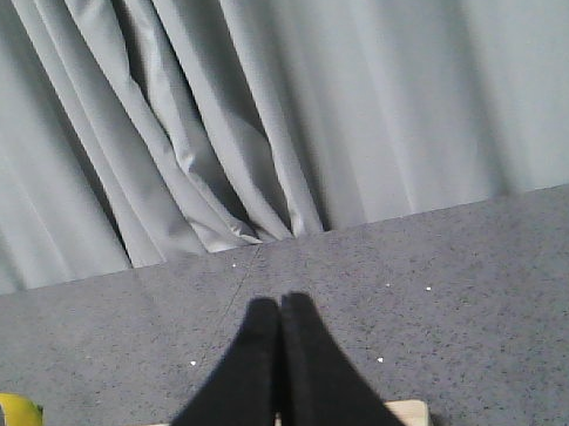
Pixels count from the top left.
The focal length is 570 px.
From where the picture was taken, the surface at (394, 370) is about 0.457 m away.
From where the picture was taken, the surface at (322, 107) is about 0.692 m away.
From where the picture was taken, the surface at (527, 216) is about 0.597 m away.
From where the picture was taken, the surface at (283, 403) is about 0.086 m away.
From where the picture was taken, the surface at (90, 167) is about 0.794 m away.
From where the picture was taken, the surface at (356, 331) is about 0.519 m away.
